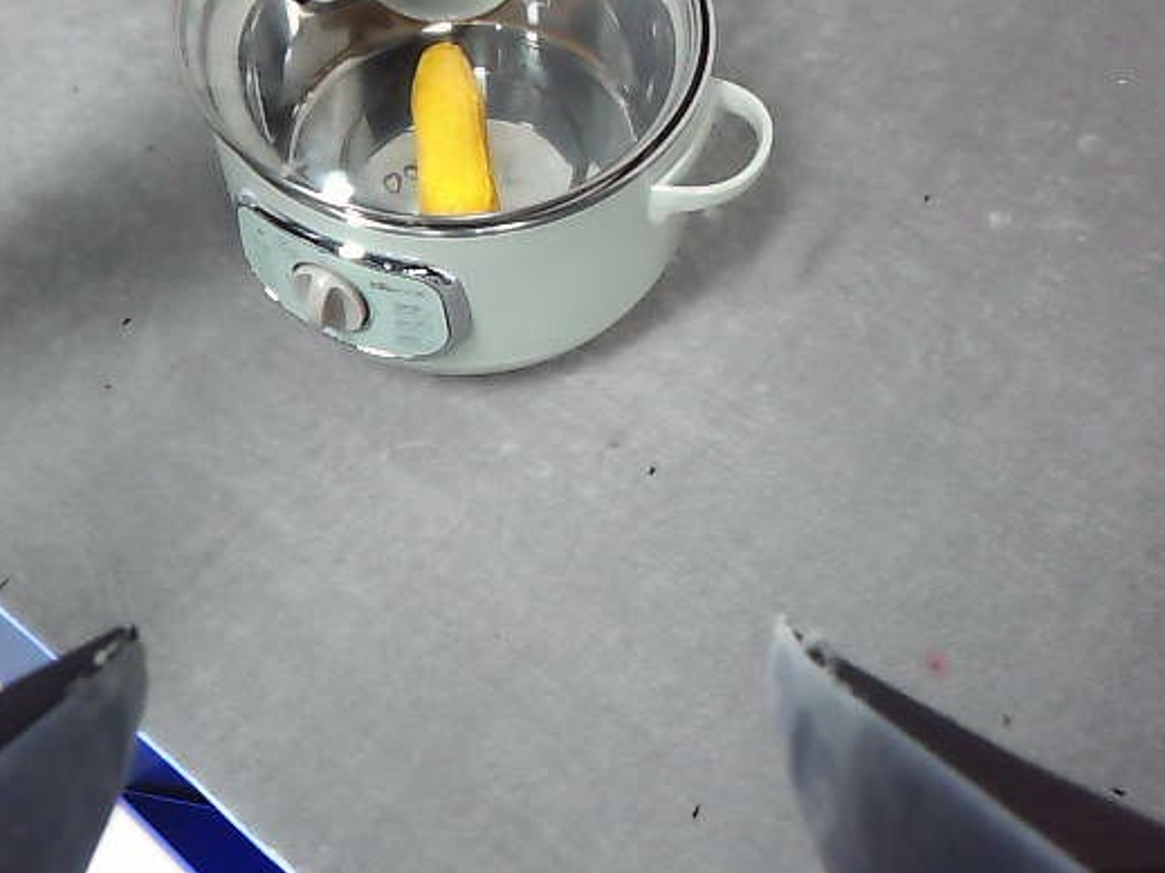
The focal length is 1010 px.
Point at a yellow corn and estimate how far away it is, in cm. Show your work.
Location: (452, 131)
Edges: (414, 132), (485, 125)
Apparent size = sqrt((485 - 414)^2 + (132 - 125)^2) = 71 px
Physical size: about 3.7 cm
Distance = focal length * physical size / apparent size = 1010 * 3.7 / 71 = 52.6 cm
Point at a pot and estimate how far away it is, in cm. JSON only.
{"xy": [481, 295], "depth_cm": 45.5}
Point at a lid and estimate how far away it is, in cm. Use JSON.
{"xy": [616, 39], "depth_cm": 52.1}
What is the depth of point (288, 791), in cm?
45.7
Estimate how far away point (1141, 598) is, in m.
0.484
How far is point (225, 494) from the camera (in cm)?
52.0
